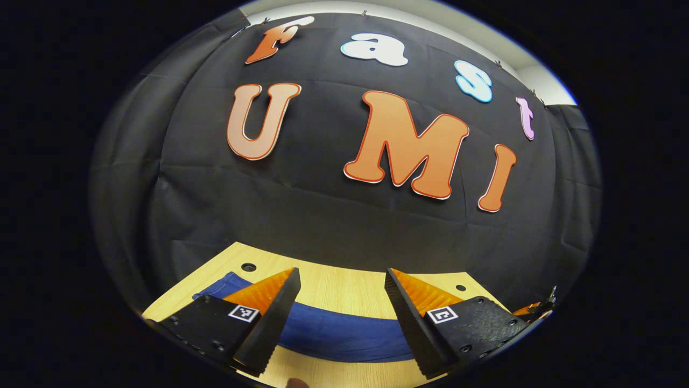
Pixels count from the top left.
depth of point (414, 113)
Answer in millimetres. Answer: 435mm from the camera.
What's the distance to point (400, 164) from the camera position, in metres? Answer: Depth: 0.489m.
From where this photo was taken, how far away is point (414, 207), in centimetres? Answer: The camera is 54.8cm from point (414, 207).
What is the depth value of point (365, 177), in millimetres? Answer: 509mm or so.
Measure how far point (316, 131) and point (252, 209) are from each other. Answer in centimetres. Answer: 37.8cm or so.
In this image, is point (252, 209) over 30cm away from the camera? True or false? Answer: true
